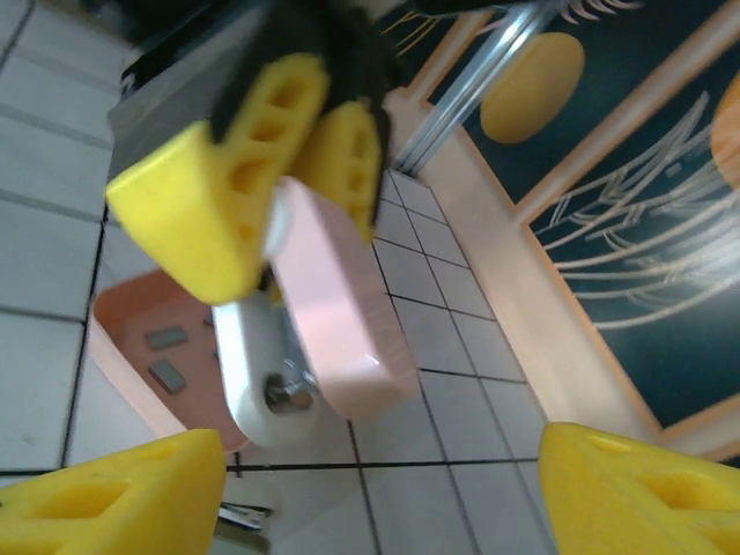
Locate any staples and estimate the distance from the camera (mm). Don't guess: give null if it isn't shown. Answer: column 168, row 376, 309 millimetres
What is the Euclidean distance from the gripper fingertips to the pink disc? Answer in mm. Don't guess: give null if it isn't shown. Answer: null
